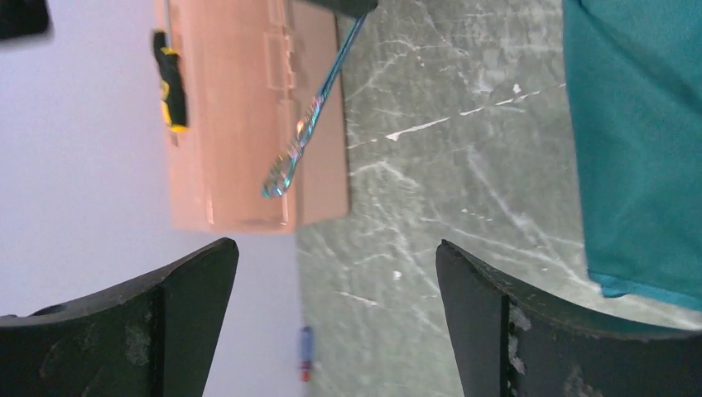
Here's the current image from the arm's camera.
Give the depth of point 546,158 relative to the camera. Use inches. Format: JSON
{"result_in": 12.1}
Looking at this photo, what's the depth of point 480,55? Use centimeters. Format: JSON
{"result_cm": 35.1}
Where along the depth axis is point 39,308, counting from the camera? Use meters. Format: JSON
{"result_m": 0.454}
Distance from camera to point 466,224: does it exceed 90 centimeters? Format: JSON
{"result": false}
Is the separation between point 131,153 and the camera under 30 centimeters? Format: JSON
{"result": false}
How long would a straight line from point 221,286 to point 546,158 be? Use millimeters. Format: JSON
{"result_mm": 289}
